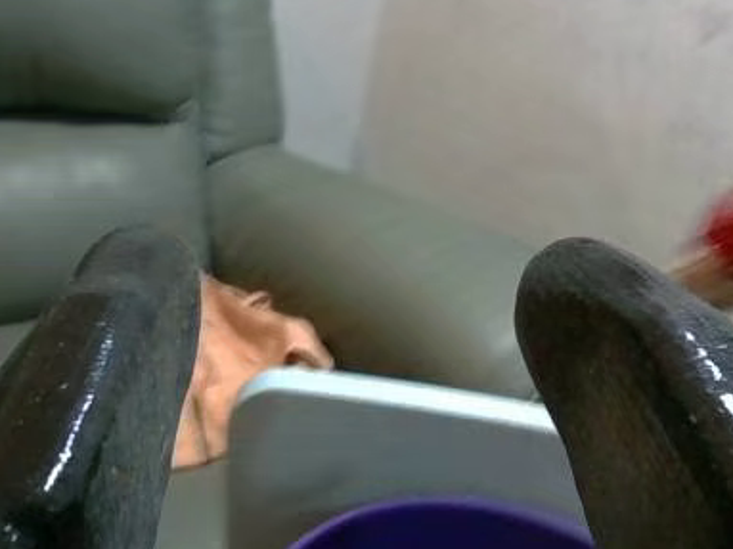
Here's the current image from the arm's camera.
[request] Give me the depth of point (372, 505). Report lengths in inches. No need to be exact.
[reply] It's about 18 in away.
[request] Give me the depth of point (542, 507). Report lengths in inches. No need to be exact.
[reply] It's about 20 in away.
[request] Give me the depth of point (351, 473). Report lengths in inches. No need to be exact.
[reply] It's about 20 in away.
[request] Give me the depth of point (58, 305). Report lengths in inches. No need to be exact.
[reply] It's about 3 in away.
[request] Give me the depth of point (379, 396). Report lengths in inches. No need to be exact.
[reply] It's about 19 in away.
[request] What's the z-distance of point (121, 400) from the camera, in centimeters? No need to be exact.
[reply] The depth is 6 cm.
